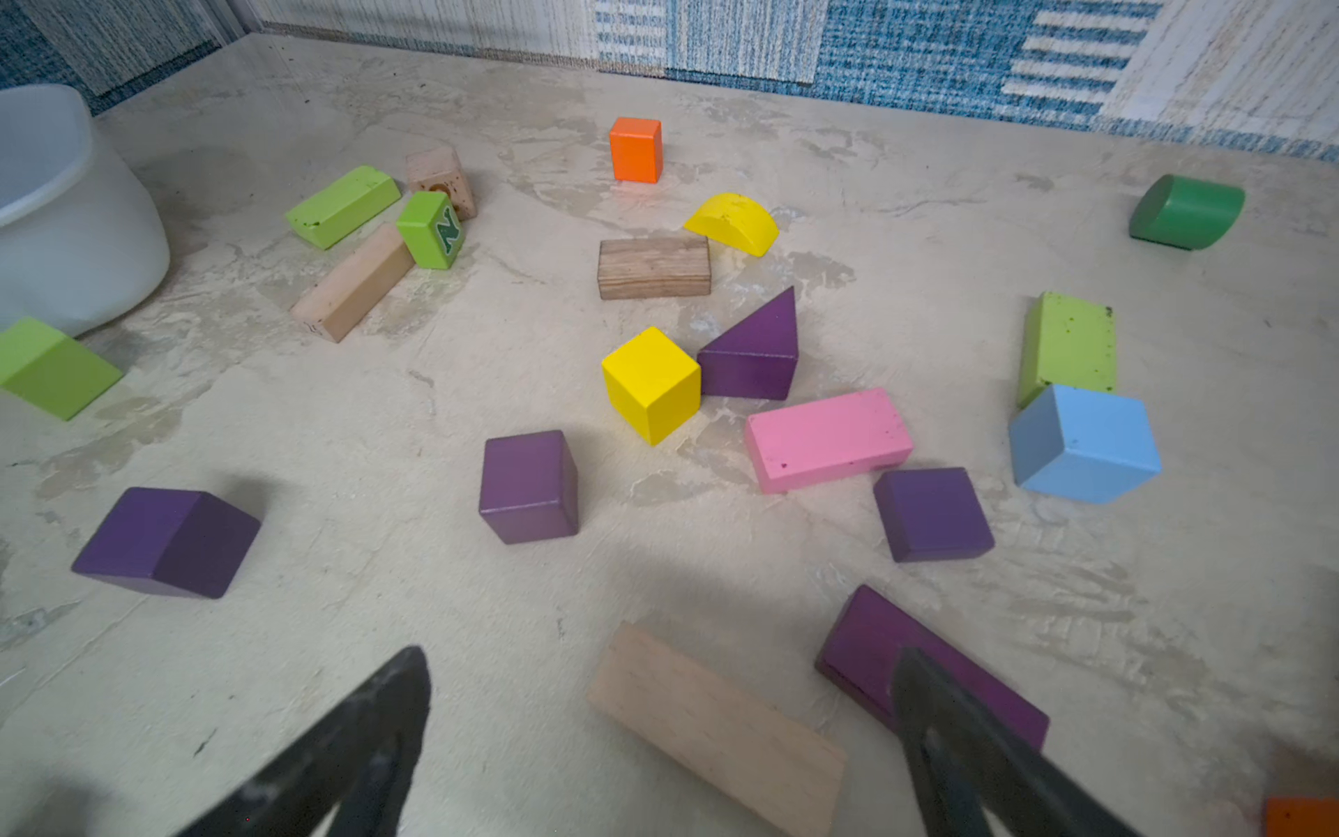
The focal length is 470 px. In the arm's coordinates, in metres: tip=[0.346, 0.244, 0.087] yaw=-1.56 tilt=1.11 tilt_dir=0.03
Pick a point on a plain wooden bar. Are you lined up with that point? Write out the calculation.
Plain wooden bar: pixel (718, 726)
Spot straight below the gripper: (674, 720)
Gap right in the picture: about 0.013 m
Gap up in the picture: about -0.001 m
Picture right, in the arm's axes = (cos(yaw), sin(yaw)) = (cos(-1.56), sin(-1.56)) = (0.011, -1.000)
Picture up, in the arm's axes = (-sin(yaw), cos(yaw)) = (1.000, 0.011)
Move = gap right * picture right + gap up * picture up = 0.013 * (0.011, -1.000) + (-0.001) * (1.000, 0.011) = (-0.001, -0.013) m
Goal = tip + move = (0.346, 0.244) + (-0.001, -0.013) = (0.345, 0.231) m
Distance to move = sqrt((-0.001)^2 + (-0.013)^2) = 0.013 m
Lined up (within 0.02 m)? 0.013 < 0.02, so yes
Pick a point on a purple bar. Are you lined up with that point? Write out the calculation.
Purple bar: pixel (870, 637)
Spot straight below the gripper: (674, 720)
Gap right in the picture: about 0.063 m
Gap up in the picture: about 0.022 m
Picture right, in the arm's axes = (cos(yaw), sin(yaw)) = (cos(-1.56), sin(-1.56)) = (0.011, -1.000)
Picture up, in the arm's axes = (-sin(yaw), cos(yaw)) = (1.000, 0.011)
Move = gap right * picture right + gap up * picture up = 0.063 * (0.011, -1.000) + 0.022 * (1.000, 0.011) = (0.023, -0.063) m
Goal = tip + move = (0.346, 0.244) + (0.023, -0.063) = (0.369, 0.181) m
Distance to move = sqrt(0.023^2 + (-0.063)^2) = 0.067 m
Lined up (within 0.02 m)? 0.067 >= 0.02, so no
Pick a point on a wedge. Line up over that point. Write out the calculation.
Wedge: pixel (757, 351)
Spot straight below the gripper: (674, 720)
Gap right in the picture: about 0.036 m
Gap up in the picture: about 0.122 m
Picture right, in the arm's axes = (cos(yaw), sin(yaw)) = (cos(-1.56), sin(-1.56)) = (0.011, -1.000)
Picture up, in the arm's axes = (-sin(yaw), cos(yaw)) = (1.000, 0.011)
Move = gap right * picture right + gap up * picture up = 0.036 * (0.011, -1.000) + 0.122 * (1.000, 0.011) = (0.122, -0.035) m
Goal = tip + move = (0.346, 0.244) + (0.122, -0.035) = (0.468, 0.209) m
Distance to move = sqrt(0.122^2 + (-0.035)^2) = 0.127 m
Lined up to begin with (within 0.02 m)? 0.127 >= 0.02, so no
